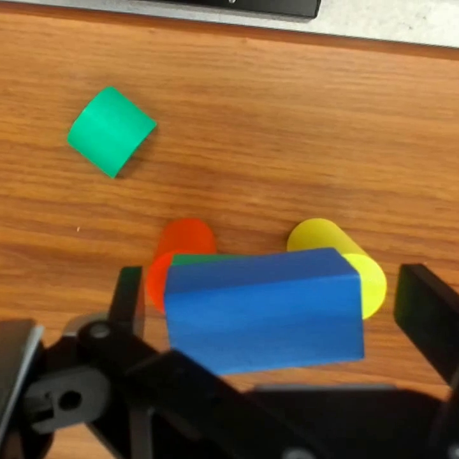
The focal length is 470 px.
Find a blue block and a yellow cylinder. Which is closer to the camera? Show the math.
Blue block: pixel (265, 314), depth: about 15.6 cm
Yellow cylinder: pixel (316, 233), depth: about 23.4 cm
Depths: 15.6 < 23.4
Closer: blue block
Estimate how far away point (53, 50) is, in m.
0.232
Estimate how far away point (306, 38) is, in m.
0.232
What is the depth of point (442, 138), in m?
0.240
